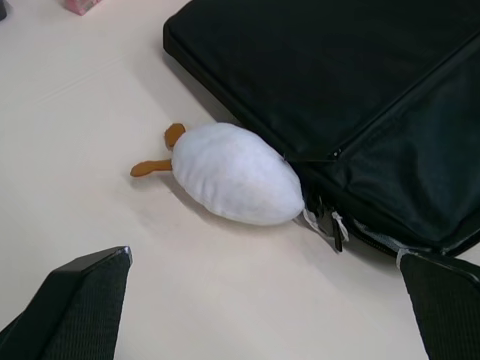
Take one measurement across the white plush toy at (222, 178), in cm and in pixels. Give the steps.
Physical size ≈ 5.6 cm
Endpoints: (208, 209), (244, 130)
Apparent size = √((244 - 208)² + (209 - 130)²) = 87 px
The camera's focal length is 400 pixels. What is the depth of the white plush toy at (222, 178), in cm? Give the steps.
Distance = focal length × physical size / apparent size = 400 × 5.6 / 87 = 25.7 cm
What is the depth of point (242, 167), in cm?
24.5
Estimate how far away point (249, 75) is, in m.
0.294
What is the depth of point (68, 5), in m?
0.389
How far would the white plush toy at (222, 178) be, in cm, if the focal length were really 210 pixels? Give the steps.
Distance = focal length × physical size / apparent size = 210 × 5.6 / 87 = 13.5 cm
